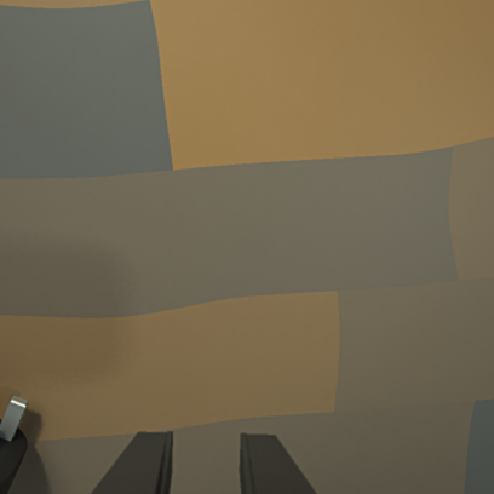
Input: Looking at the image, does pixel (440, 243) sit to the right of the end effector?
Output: yes
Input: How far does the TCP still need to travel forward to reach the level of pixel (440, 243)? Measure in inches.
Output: roughly 3.4 inches
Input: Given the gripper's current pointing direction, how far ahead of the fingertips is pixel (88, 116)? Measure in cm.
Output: roughly 8.0 centimetres
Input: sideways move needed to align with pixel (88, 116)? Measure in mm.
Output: left by 44 millimetres
